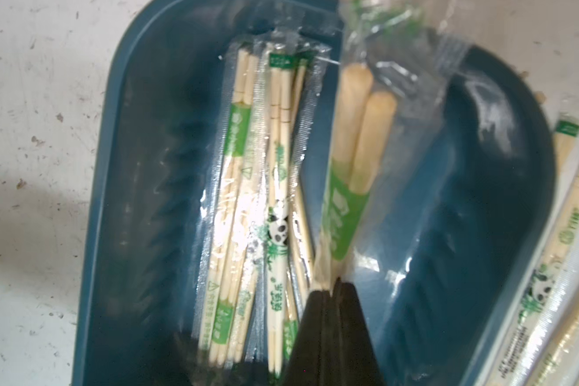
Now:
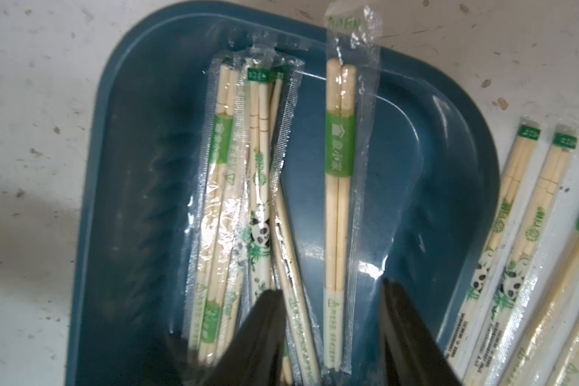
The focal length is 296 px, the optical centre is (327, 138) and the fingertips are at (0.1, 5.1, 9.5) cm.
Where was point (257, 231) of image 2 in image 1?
[275, 229]
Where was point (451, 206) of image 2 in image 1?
[489, 207]
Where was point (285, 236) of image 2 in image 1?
[303, 234]
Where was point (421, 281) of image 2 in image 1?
[452, 285]
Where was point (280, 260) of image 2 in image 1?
[297, 259]
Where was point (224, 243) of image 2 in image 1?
[239, 240]
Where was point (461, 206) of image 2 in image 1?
[503, 208]
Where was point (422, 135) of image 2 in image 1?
[454, 128]
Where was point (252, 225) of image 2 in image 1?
[269, 222]
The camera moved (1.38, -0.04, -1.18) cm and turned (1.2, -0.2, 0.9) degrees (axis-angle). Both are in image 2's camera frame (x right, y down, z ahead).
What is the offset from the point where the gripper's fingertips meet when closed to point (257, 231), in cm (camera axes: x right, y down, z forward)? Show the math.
Match in image 1: (275, 229)
Lens distortion: small
With the camera's turn undone = (275, 229) rotated by (-1.2, 0.2, -0.9) degrees = (277, 237)
Parallax in x = 277 - 257 = 20 px
Pixels from centre = 277 - 327 = -50 px
Depth = (focal length * move right - pixels from centre * move ahead) / parallax = (296 * 1.38 - (-50) * (-1.18)) / 20 = (408.48 - 59) / 20 = 349.48 / 20 = 17.5 cm
Right of the camera ≈ -4.1 cm
Down from the camera ≈ 5.1 cm
From the fingertips = (right, down, depth) - fingertips = (-4.1, 5.1, 17.5) - (0.1, 5.1, 9.5) = (-4.2, 0.0, 8.0) cm
Between the fingers? no
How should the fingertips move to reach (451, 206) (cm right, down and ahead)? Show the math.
Match in image 1: (489, 207)
Lens distortion: small
With the camera's turn undone = (489, 207) rotated by (-1.2, 0.2, -0.9) degrees = (492, 211)
Parallax in x = 492 - 451 = 41 px
Pixels from centre = 492 - 327 = 165 px
Depth = (focal length * move right - pixels from centre * move ahead) / parallax = (296 * 1.38 - 165 * (-1.18)) / 41 = (408.48 - (-194.7)) / 41 = 603.18 / 41 = 14.7 cm
Right of the camera ≈ 6.2 cm
Down from the camera ≈ 3.1 cm
From the fingertips = (right, down, depth) - fingertips = (6.2, 3.1, 14.7) - (0.1, 5.1, 9.5) = (6.1, -2.0, 5.2) cm
Between the fingers? no
